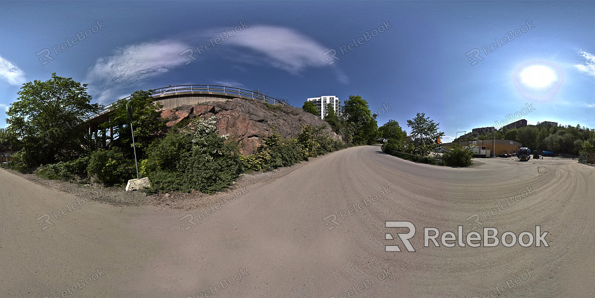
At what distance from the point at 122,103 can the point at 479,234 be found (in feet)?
48.1

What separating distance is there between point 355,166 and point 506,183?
6.92 m

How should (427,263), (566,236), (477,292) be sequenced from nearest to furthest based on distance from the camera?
(477,292) < (427,263) < (566,236)

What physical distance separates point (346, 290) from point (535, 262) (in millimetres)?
3088

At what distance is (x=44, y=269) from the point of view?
10.6 ft

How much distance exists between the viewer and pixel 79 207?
19.8ft

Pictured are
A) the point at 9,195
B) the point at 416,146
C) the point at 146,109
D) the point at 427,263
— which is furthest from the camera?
the point at 416,146

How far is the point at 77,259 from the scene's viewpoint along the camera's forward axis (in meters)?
3.52

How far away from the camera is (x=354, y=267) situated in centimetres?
317

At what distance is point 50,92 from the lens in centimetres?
1147

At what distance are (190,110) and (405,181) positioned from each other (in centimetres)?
1352

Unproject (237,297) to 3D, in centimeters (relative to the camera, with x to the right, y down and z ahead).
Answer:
(-76, 188, 269)

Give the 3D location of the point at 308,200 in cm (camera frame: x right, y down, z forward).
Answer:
(34, 153, 636)

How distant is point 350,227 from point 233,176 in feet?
18.3

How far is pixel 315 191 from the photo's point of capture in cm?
736

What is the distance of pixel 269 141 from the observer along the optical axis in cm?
1284

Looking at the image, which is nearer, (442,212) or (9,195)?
(442,212)

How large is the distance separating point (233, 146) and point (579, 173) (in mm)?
20241

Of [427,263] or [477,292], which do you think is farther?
[427,263]

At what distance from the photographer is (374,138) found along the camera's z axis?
51.8 metres

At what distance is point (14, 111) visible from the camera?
11047 mm

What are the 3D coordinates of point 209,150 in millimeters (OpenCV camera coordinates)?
(-3636, 59, 8852)

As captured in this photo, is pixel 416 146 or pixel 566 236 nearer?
pixel 566 236
